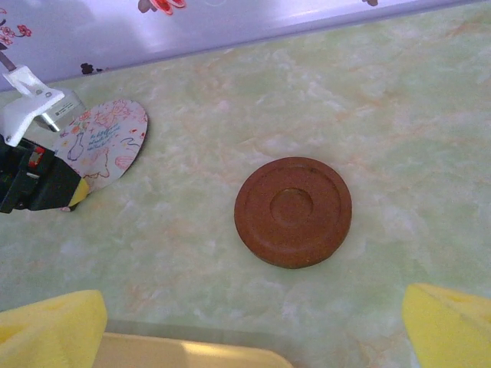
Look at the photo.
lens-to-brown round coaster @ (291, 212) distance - 11 in
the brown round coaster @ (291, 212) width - 4 in
